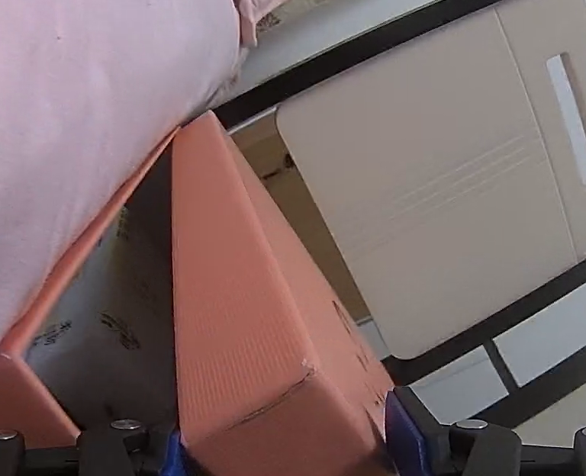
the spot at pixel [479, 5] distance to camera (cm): 47.3
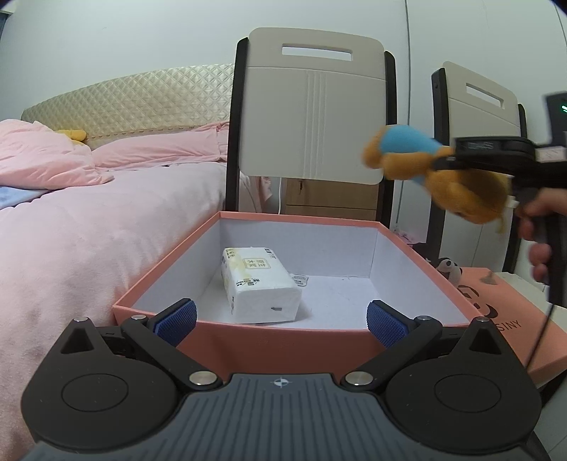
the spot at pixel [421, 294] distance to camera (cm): 28.7
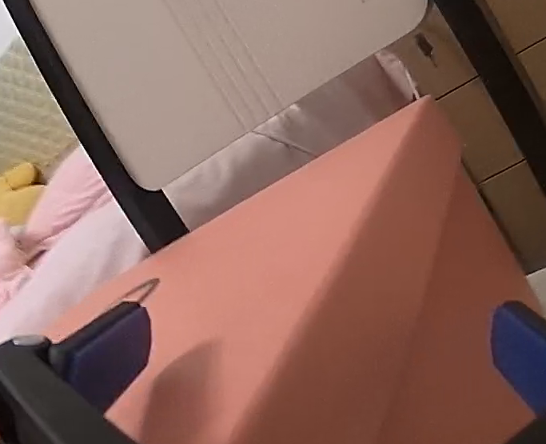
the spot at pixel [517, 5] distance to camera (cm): 70.3
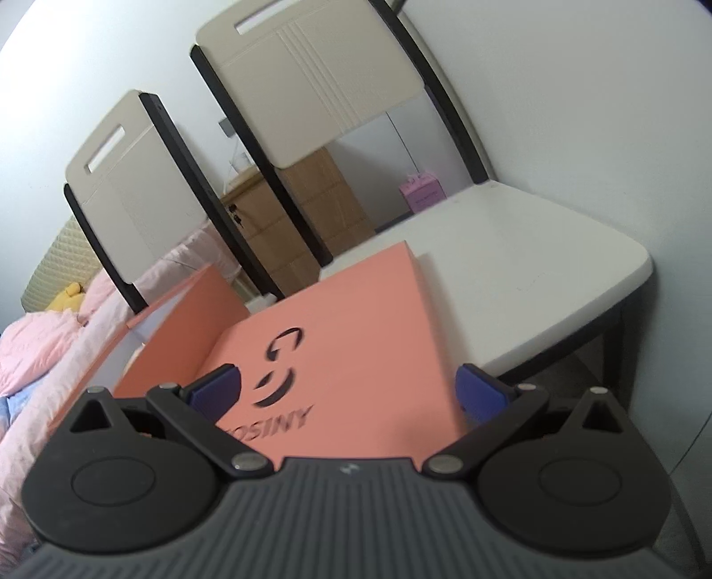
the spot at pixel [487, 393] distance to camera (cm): 10.0
